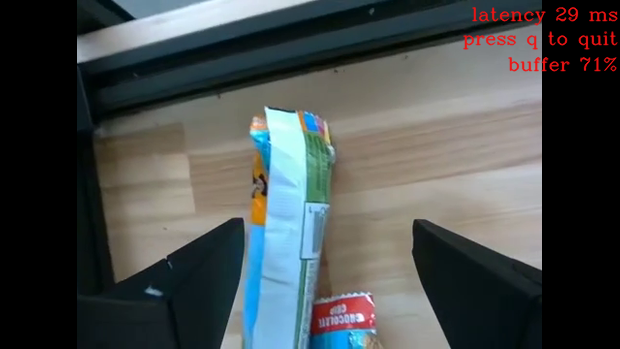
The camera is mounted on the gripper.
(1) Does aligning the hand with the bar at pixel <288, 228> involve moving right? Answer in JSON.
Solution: {"value": false}
